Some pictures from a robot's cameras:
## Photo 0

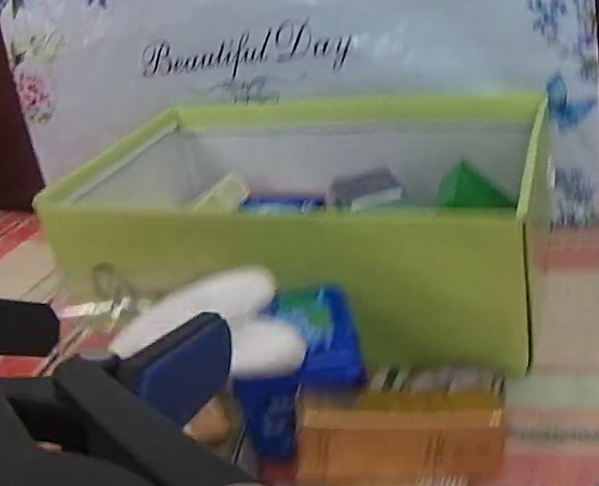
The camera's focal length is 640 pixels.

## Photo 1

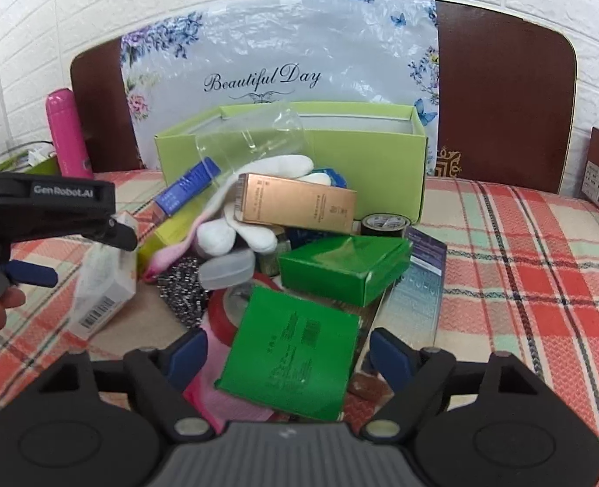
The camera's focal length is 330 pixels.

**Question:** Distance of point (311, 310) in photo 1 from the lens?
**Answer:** 16.9 centimetres

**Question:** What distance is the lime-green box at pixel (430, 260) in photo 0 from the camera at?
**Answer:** 26.2 centimetres

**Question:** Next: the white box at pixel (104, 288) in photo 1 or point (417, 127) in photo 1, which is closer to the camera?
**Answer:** The white box at pixel (104, 288) in photo 1

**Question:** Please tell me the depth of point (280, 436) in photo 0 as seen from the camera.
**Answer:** 26.0 centimetres

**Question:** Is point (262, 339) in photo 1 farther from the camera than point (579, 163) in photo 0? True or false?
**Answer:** False

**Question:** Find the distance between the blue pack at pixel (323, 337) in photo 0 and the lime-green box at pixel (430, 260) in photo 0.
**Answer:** 5.5 centimetres

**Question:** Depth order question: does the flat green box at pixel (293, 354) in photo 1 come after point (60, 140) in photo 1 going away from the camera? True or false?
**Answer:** False

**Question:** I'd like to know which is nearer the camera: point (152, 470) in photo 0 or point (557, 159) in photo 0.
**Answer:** Point (152, 470) in photo 0

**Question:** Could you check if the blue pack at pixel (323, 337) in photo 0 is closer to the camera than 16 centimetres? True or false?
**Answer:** False

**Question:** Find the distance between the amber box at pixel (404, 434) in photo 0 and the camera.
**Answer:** 23.2 centimetres

